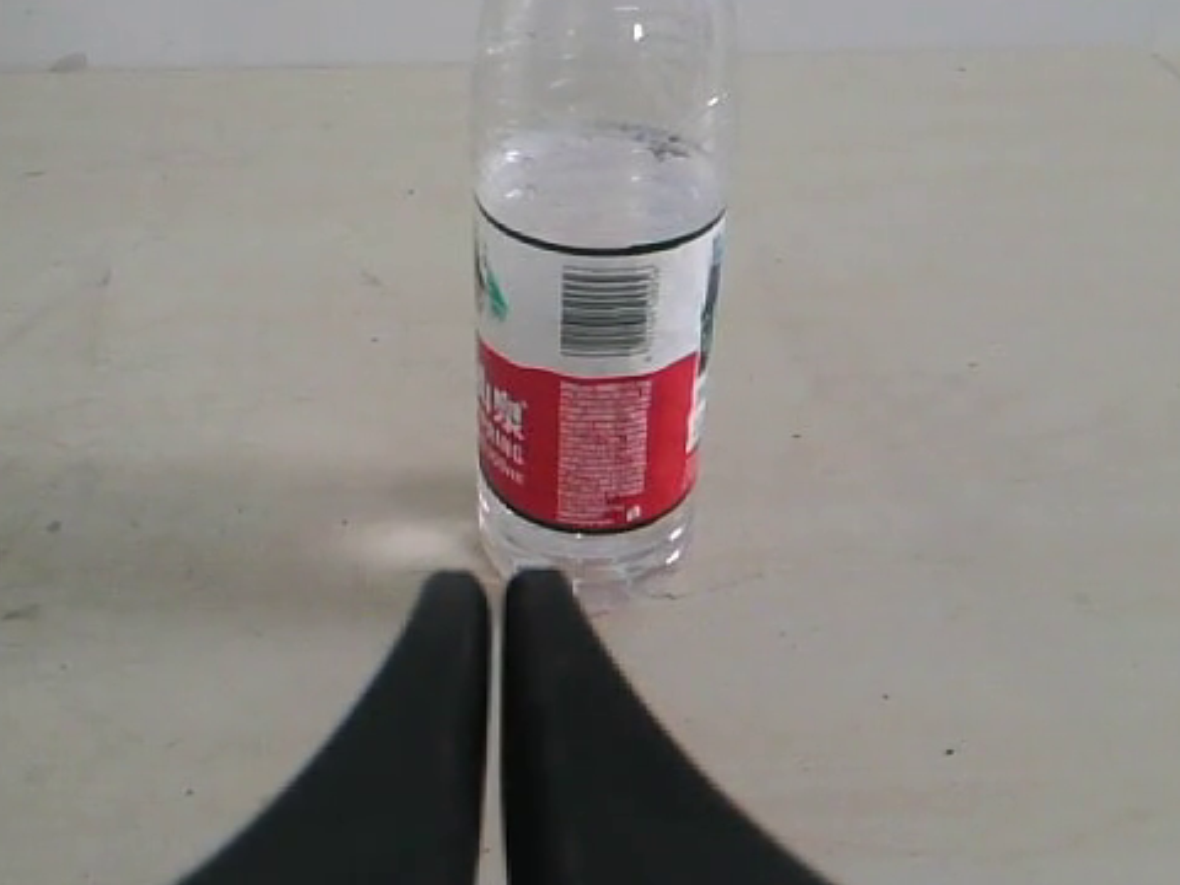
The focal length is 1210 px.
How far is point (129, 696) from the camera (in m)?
0.325
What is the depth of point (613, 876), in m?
0.068
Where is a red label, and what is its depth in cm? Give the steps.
Position in the image: (581, 453)
Opposite edges: (480, 435), (689, 440)
Size in pixels = √((689 − 480)² + (440 − 435)²) = 209 px
Real size ≈ 5.9 cm
Depth = focal length × real size / size in pixels = 1210 × 5.9 / 209 = 34.2 cm
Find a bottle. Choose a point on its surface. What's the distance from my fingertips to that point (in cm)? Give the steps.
Where the fingertips would meet: pixel (505, 653), depth ≈ 12.0 cm
Bottle: pixel (603, 60), depth ≈ 27.7 cm
Forward = object depth − fingertip depth = 27.7 − 12.0 = 15.7 cm
Right of the fingertips ≈ 2.2 cm
Down from the fingertips ≈ -9.4 cm
Straight-line distance = √(forward² + right² + down²) = √(15.7² + 2.2² + (-9.4)²) = 18.4 cm
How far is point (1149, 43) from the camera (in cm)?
68.8
